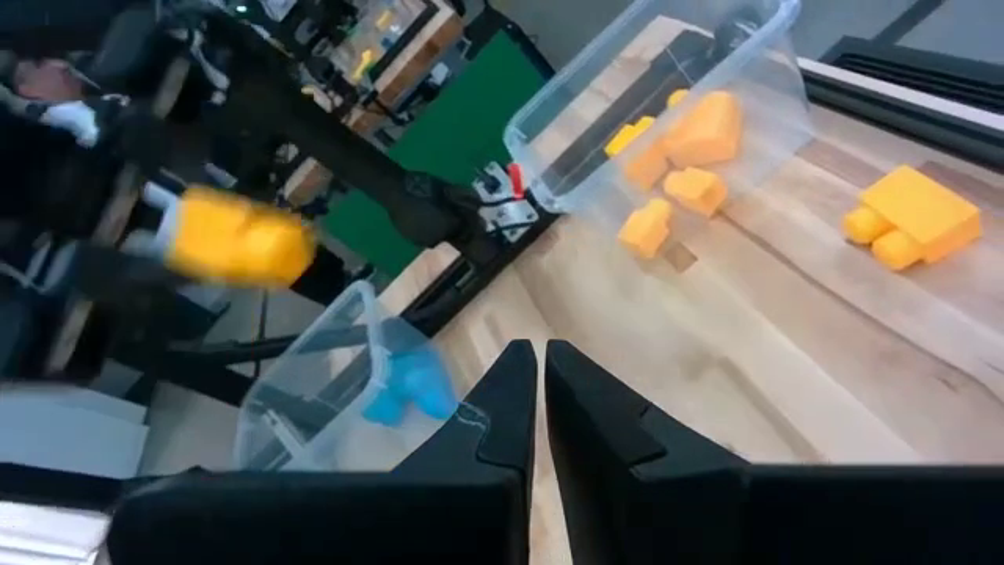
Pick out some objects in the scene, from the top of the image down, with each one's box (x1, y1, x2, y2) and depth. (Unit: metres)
- clear plastic bin: [505, 0, 811, 231], 0.592 m
- clear plastic bin: [234, 281, 457, 471], 0.728 m

